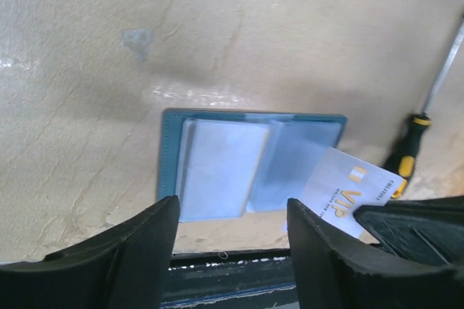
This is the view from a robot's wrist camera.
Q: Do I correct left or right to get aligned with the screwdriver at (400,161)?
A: right
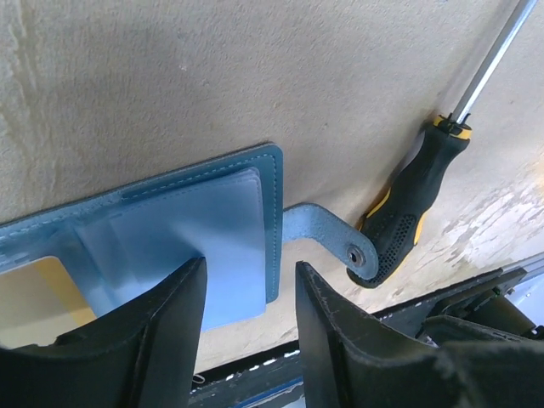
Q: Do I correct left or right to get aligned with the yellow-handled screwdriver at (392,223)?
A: right
